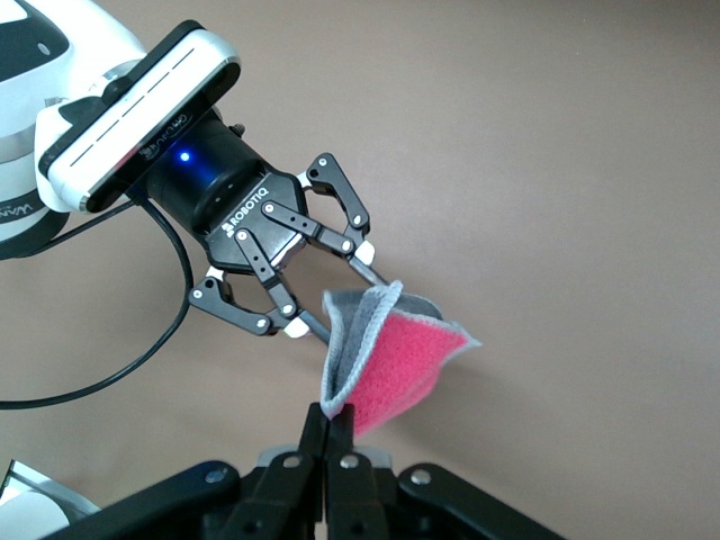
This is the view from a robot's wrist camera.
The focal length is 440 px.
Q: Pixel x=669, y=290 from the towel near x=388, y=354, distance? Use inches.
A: 17.5 inches
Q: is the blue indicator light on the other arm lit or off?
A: lit
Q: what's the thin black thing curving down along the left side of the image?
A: a cable
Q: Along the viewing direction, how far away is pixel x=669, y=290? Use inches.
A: 18.8 inches
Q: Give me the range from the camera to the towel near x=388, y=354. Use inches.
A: 7.1 inches
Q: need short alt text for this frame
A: Two robot grippers hold a pink and gray cloth between them against a plain beige background.
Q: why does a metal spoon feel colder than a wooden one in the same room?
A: Metal conducts heat away from your hand faster than wood does, even though both are at the same temperature.
